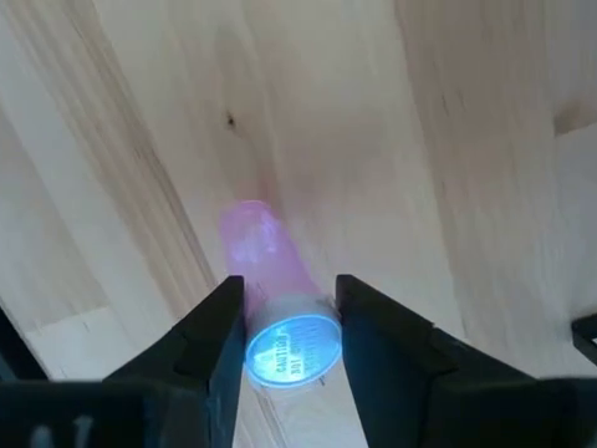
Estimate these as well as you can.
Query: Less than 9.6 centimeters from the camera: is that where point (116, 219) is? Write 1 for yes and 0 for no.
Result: 0
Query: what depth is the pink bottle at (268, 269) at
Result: 11.3 centimeters
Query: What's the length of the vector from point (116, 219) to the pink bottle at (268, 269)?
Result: 7.7 centimeters
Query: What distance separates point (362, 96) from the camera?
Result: 14.4 centimeters
